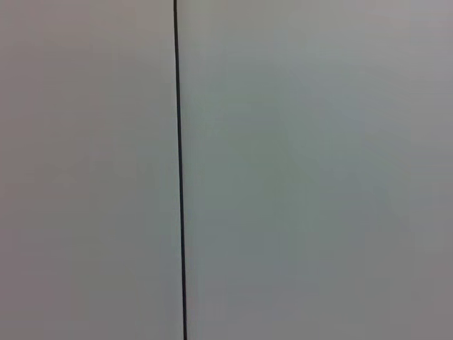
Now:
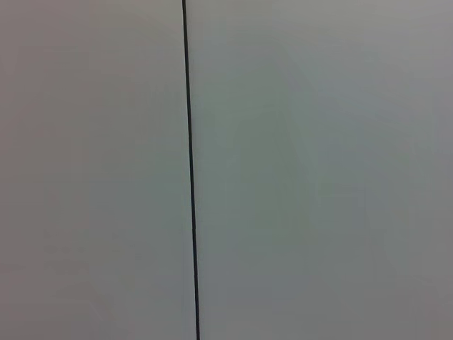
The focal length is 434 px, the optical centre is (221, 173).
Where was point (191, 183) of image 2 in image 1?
[181, 223]
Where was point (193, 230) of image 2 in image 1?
[183, 274]
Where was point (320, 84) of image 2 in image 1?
[316, 120]
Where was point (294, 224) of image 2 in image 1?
[290, 267]
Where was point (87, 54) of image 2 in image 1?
[74, 87]
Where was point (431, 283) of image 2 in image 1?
[434, 330]
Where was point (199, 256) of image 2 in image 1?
[188, 302]
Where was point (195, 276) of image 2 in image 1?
[183, 324]
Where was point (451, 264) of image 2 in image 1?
out of view
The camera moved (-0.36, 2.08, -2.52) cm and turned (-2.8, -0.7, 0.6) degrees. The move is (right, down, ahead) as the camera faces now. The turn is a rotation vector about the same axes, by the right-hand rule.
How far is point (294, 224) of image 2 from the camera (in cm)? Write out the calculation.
Same point in image 1: (290, 267)
Lens distortion: small
With the camera's turn undone = (290, 267) rotated by (2.8, 0.7, -0.6) degrees = (296, 244)
Shift in y = 244 - 224 = 20 px
Pixels from centre = 244 - 173 = 71 px
Depth = (focal length × move down - pixels from centre × move ahead) / shift = (434 × 2.08 - 71 × (-2.52)) / 20 = (902.72 - (-178.92)) / 20 = 1081.64 / 20 = 54.1 cm
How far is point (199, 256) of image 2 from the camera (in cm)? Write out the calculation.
Same point in image 1: (188, 302)
Lens distortion: small
With the camera's turn undone = (188, 302) rotated by (2.8, 0.7, -0.6) degrees = (195, 279)
Shift in y = 279 - 256 = 23 px
Pixels from centre = 279 - 173 = 106 px
Depth = (focal length × move down - pixels from centre × move ahead) / shift = (434 × 2.08 - 106 × (-2.52)) / 23 = (902.72 - (-267.12)) / 23 = 1169.84 / 23 = 50.9 cm
